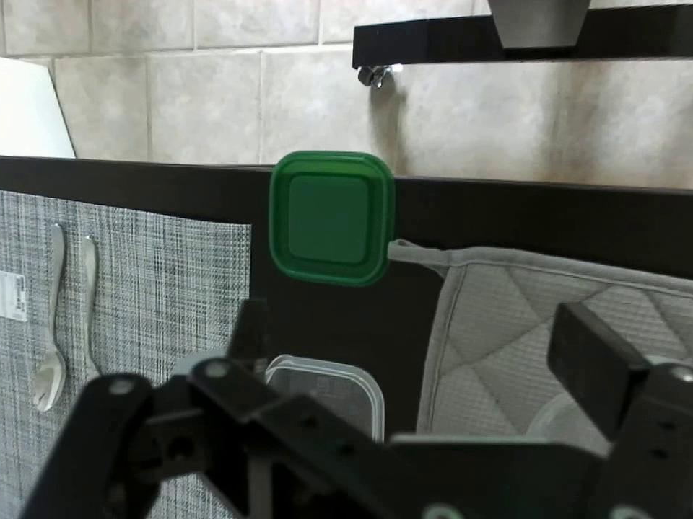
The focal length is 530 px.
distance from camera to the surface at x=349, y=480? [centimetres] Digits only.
7.6
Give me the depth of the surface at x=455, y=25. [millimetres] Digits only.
859
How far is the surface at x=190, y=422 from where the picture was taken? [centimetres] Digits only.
11.0
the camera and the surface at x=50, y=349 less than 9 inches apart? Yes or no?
No
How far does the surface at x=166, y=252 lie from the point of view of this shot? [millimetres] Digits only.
403
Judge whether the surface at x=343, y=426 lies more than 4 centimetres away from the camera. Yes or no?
Yes
